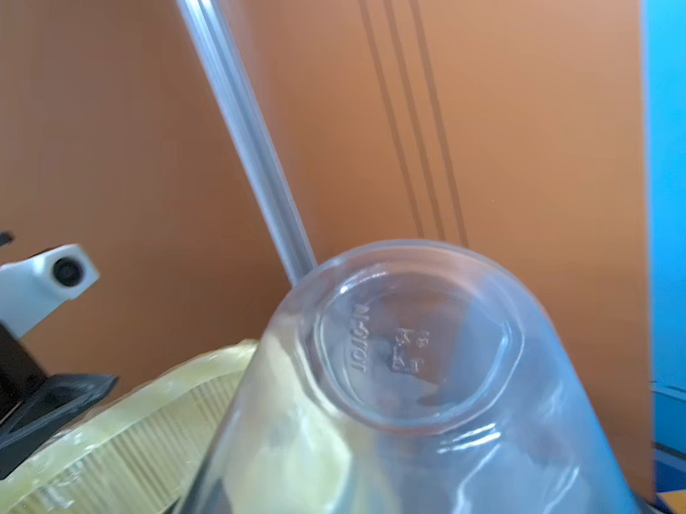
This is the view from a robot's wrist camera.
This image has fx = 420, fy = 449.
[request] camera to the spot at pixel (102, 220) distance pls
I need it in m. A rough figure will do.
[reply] 0.68 metres
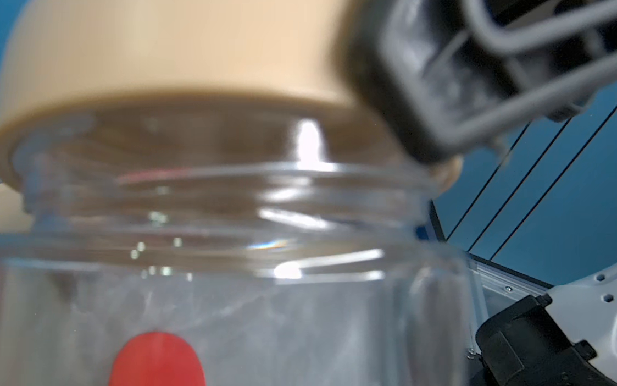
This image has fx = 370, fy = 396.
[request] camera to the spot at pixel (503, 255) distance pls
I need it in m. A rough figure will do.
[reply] 0.68 metres
